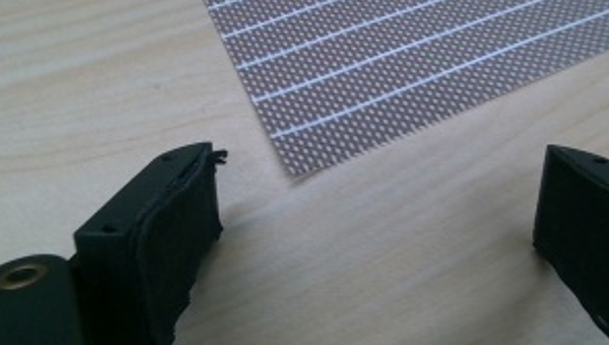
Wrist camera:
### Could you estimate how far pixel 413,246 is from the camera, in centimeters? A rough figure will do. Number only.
10

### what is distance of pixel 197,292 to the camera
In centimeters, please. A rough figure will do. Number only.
10

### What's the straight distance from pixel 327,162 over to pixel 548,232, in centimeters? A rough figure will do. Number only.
5

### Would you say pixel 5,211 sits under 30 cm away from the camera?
yes

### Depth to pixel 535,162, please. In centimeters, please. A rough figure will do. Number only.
11

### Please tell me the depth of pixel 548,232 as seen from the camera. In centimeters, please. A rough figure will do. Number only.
9

